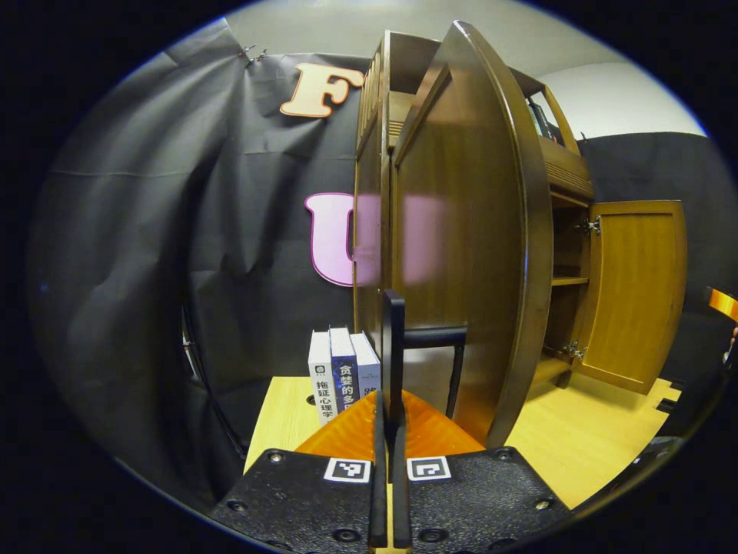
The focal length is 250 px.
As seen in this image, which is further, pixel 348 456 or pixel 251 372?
pixel 251 372

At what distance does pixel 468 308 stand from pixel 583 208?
24.25 inches

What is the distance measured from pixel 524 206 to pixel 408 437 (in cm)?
11.5

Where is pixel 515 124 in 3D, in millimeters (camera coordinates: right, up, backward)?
(60, 74, -70)

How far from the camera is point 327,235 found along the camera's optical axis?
25.98 inches

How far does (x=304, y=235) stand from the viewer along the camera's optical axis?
651mm

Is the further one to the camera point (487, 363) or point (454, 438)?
point (487, 363)

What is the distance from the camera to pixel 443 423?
9.1 centimetres

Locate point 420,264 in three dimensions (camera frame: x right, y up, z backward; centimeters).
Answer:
(4.5, 1.3, -21.2)

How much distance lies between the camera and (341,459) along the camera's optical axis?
0.061 metres

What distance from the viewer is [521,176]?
74mm

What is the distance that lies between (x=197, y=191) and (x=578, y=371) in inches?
42.42

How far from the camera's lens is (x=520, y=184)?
0.248ft

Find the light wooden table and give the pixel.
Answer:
(586, 438)

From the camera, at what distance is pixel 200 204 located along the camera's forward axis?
445mm

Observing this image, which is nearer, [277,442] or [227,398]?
[277,442]

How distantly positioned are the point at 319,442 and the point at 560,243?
741 mm

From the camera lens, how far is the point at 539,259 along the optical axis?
0.078m
